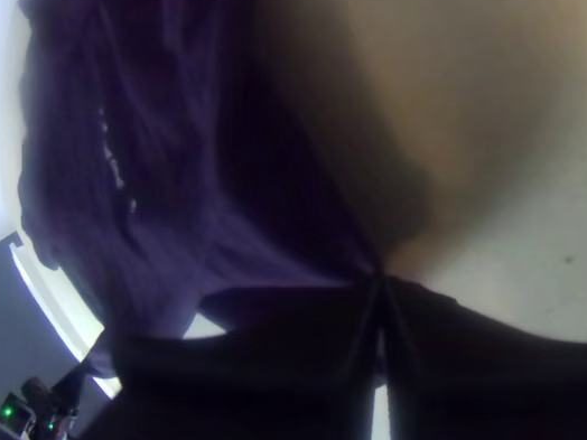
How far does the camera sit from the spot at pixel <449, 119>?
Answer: About 15.5cm
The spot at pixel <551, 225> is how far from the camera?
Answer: About 14.9cm
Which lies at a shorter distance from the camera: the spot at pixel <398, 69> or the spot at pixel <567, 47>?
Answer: The spot at pixel <567, 47>
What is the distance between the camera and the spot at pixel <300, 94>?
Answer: About 19.0cm
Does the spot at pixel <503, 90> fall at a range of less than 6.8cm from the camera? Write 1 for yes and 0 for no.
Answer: 0
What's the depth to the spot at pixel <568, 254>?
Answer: About 15.0cm
